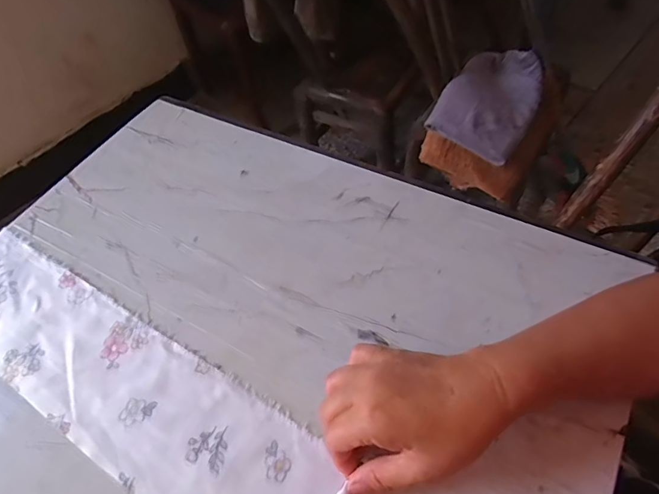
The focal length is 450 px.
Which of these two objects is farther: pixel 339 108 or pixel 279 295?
pixel 339 108

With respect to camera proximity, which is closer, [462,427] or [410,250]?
[462,427]

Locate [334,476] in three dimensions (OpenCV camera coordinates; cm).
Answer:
(0.4, 16.1, 31.9)

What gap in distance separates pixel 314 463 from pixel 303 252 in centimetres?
19.3

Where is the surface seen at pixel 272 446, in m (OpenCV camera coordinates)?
(-0.043, 0.152, 0.348)

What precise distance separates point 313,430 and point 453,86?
2.382ft

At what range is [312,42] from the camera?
108.1 cm

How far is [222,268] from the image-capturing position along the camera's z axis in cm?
45.0

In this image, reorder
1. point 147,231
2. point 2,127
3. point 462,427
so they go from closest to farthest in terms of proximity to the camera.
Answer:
point 462,427 < point 147,231 < point 2,127

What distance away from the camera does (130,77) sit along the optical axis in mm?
1482

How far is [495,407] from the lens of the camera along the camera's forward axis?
274 mm

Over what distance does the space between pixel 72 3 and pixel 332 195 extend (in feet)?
4.18

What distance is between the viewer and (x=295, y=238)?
1.510 feet

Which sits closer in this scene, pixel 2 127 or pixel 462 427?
pixel 462 427

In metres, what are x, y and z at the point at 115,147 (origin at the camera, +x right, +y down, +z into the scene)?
(-0.265, -0.124, 0.577)

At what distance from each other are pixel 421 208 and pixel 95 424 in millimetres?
346

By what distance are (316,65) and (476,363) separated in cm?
96.0

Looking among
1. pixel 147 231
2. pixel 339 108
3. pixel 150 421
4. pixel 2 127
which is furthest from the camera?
pixel 2 127

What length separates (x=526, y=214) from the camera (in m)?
1.15

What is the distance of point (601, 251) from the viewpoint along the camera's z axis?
41.3 centimetres

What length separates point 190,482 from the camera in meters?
0.34

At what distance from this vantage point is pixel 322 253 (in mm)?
445

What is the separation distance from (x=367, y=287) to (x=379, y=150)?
2.328 feet
